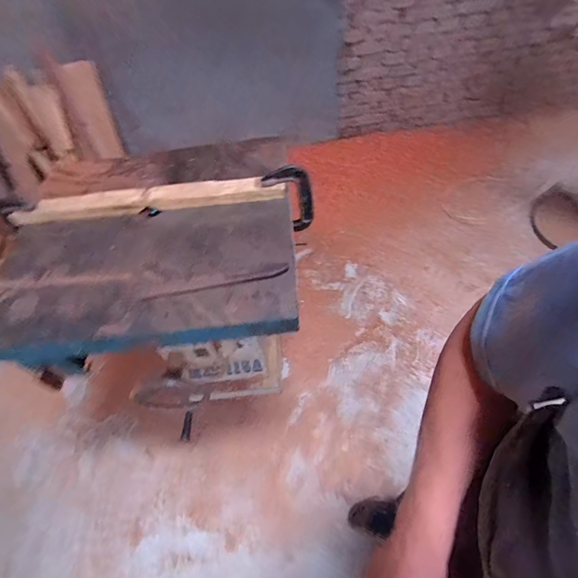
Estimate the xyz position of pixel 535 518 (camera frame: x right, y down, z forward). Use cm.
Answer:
(22.0, 20.5, 33.0)

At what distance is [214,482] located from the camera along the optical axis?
1.233 metres

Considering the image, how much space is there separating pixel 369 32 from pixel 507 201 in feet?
3.360

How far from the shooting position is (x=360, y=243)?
1.773m

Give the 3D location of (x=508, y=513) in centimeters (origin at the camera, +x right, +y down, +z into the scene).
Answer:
(20.7, 21.1, 34.8)

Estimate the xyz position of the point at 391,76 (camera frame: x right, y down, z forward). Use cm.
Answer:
(52.6, -109.3, 190.6)

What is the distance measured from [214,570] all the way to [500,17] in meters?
2.549

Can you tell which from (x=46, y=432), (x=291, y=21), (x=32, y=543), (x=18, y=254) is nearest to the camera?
(x=18, y=254)

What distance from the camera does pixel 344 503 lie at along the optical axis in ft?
3.861

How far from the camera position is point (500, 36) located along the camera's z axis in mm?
1843

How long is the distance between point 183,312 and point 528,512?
557mm

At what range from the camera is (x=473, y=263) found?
165.9 cm

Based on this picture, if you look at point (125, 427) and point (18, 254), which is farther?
point (125, 427)

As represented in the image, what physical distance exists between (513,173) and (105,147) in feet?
6.755

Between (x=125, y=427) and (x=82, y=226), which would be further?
(x=125, y=427)

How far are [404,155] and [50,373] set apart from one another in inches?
79.94

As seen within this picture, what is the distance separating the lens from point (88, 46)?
64.07 inches

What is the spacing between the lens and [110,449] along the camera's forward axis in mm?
1383

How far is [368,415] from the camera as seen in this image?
4.303 feet

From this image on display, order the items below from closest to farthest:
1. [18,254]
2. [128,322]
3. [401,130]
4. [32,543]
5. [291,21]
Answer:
[128,322], [18,254], [32,543], [291,21], [401,130]

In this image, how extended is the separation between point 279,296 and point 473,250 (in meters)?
1.344

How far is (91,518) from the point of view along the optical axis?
1.264 m

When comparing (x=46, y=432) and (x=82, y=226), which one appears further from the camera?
(x=46, y=432)
